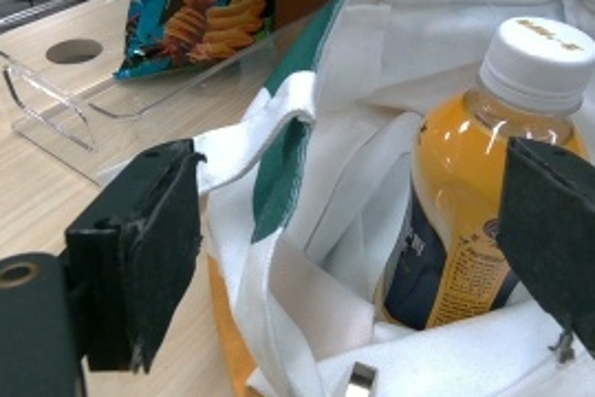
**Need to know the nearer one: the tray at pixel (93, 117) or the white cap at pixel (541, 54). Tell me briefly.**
The white cap is nearer.

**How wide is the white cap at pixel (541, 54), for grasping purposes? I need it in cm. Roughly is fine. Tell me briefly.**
3 cm

